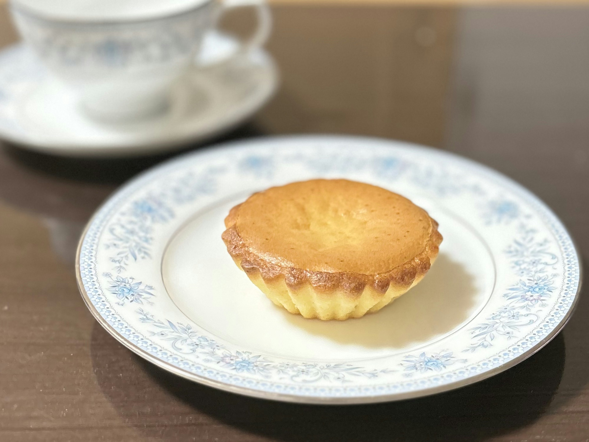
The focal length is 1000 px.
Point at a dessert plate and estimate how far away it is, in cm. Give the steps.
Pixel: (317, 359)
Opposite edges: (80, 270), (578, 284)
Apparent size = sqrt((578 - 80)^2 + (284 - 270)^2) = 498 px
Real size: about 16.6 cm
Distance = focal length * real size / apparent size = 1000 * 16.6 / 498 = 33.3 cm
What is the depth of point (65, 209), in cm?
40.4
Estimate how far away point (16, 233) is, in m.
0.387
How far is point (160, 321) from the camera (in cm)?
31.1
